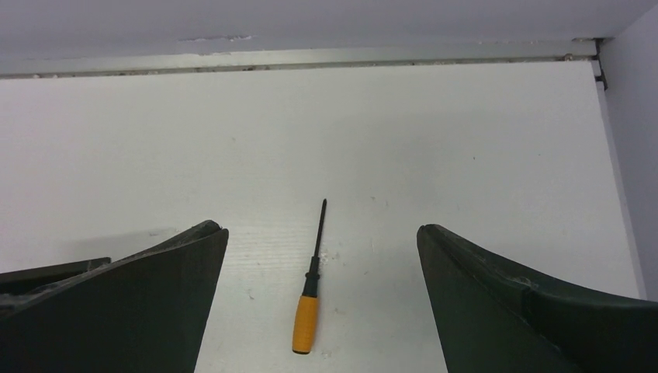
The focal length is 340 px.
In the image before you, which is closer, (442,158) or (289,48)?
(442,158)

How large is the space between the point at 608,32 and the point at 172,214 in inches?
22.63

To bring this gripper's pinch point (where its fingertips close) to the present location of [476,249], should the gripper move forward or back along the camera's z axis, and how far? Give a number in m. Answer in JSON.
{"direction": "back", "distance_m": 0.043}

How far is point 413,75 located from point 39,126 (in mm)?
473

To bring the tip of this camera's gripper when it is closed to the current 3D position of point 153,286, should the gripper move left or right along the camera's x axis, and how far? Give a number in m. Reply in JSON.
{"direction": "left", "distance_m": 0.042}

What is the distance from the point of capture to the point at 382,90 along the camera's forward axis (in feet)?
1.34

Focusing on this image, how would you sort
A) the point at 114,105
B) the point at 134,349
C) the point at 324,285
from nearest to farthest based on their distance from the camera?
1. the point at 134,349
2. the point at 324,285
3. the point at 114,105

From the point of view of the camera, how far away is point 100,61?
17.26 inches

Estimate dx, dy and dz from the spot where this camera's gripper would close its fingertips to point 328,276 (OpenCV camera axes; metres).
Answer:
(0.005, 0.079, 0.216)

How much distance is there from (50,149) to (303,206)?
32.5cm

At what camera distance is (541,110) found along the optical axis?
0.40 metres

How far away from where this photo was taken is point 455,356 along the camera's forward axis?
0.11 meters

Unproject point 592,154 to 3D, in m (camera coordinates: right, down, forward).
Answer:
(0.306, -0.036, 0.382)

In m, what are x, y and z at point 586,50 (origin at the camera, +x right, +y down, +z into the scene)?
(0.331, -0.172, 0.423)

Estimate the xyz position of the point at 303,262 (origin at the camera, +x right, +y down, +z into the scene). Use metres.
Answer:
(-0.025, 0.083, 0.370)

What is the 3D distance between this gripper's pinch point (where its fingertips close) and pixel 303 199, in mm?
237

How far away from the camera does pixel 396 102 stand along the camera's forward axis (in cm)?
40.6

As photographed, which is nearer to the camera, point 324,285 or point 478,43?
point 324,285

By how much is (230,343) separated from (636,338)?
1.214 ft

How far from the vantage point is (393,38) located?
16.64 inches

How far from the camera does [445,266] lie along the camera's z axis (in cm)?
11.4

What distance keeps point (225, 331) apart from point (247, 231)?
108 millimetres

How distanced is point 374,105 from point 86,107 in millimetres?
364

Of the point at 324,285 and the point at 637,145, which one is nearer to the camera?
the point at 324,285

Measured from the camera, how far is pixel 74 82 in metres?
0.43

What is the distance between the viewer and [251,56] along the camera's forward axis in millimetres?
429

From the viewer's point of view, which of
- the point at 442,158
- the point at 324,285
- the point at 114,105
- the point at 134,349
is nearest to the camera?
the point at 134,349
